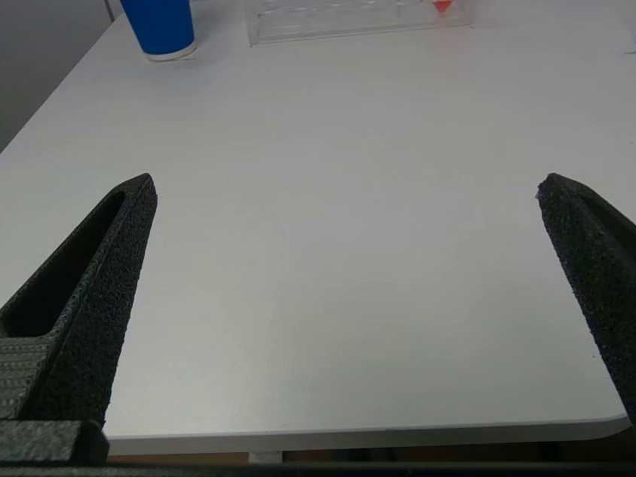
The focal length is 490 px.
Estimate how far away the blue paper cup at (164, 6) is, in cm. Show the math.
Actual span ~ 6.5 cm
Edge pixels: (125, 11), (189, 3)
Span in the image = sqrt((189 - 125)**2 + (11 - 3)**2) = 64 px
Depth = focal length * actual span / span in the image = 490 * 6.5 / 64 = 49.8 cm
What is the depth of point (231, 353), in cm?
24.3
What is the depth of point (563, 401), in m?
0.207
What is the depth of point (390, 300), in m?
0.257
